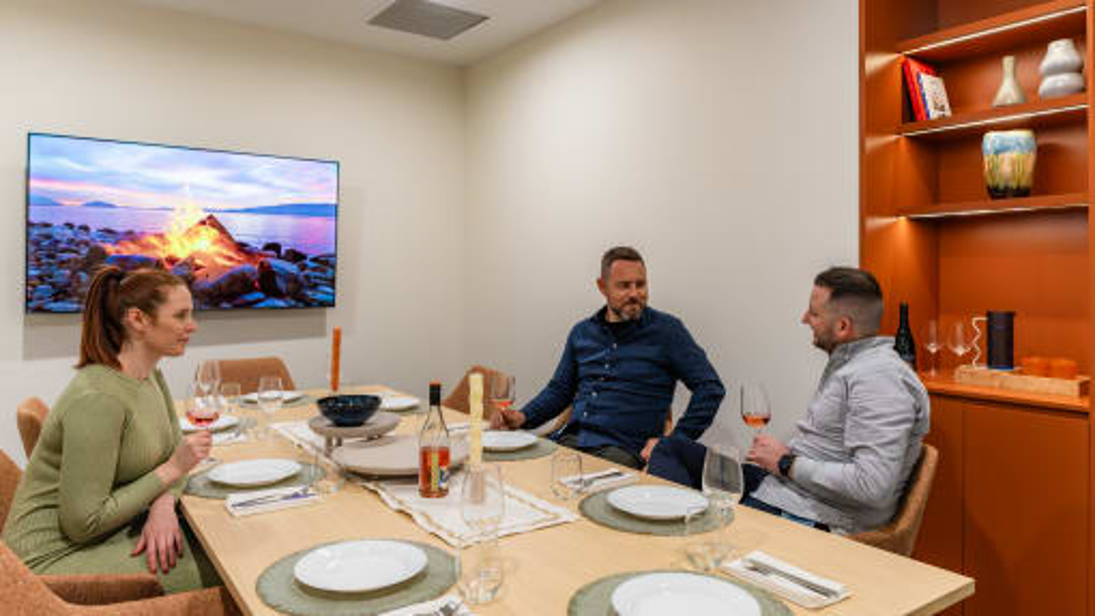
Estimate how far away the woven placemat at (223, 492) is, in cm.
185.0
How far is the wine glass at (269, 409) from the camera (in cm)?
219.7
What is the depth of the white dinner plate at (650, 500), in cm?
163.9
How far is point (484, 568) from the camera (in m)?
1.245
